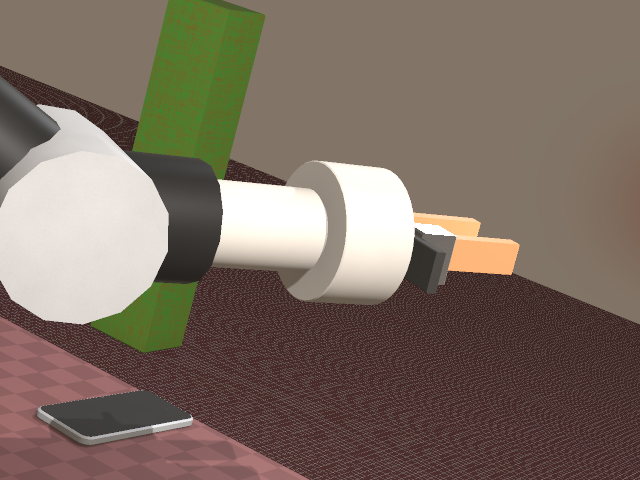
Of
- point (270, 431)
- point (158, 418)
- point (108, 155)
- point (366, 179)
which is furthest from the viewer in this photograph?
point (270, 431)

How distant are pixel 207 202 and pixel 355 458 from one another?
2.760 m

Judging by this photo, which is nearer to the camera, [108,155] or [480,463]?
[108,155]

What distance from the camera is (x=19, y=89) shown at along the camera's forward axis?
6.731 metres

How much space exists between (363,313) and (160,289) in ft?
3.573

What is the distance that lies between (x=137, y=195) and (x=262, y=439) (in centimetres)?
275.2

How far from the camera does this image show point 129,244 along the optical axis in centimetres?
66.4

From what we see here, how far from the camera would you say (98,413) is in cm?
130.8

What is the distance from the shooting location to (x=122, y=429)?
128.7 cm

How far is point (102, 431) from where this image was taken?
4.172 feet

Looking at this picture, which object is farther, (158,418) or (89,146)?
(158,418)

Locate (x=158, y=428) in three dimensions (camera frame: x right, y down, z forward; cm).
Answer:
(-14.5, 16.9, 132.0)

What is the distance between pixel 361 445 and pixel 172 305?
2.043 feet

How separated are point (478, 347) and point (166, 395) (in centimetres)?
140.7

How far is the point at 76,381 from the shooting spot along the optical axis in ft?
4.566

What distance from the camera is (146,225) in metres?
0.664

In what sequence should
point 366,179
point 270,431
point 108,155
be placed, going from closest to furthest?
point 108,155
point 366,179
point 270,431

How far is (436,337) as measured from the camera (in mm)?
4576

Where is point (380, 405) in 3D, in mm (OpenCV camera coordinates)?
(157, 429, 3815)

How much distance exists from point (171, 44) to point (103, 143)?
117.75 inches

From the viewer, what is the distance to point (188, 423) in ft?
4.439

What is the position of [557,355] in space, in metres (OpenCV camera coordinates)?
(0.766, 0.372, 4.749)

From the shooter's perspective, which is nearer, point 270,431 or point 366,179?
point 366,179
